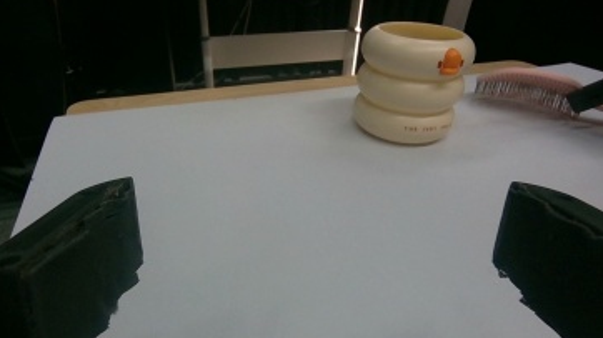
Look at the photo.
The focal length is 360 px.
How wide is the cream ringed cup, so I know how far to open the claw in millimetres? Digits only.
Answer:
101
Estimate depth: the cream ringed cup. Answer in millimetres. Digits only.
Answer:
323
